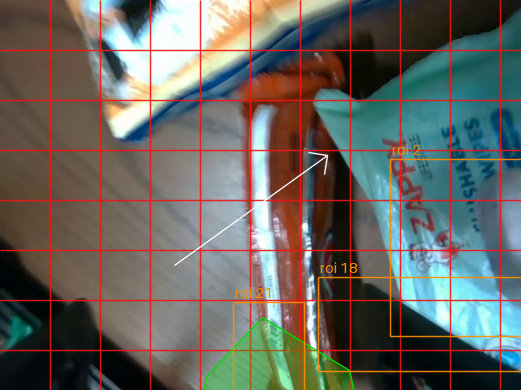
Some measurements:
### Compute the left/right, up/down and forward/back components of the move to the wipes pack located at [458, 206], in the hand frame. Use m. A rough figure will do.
0.07 metres to the right, 0.02 metres up, 0.02 metres forward

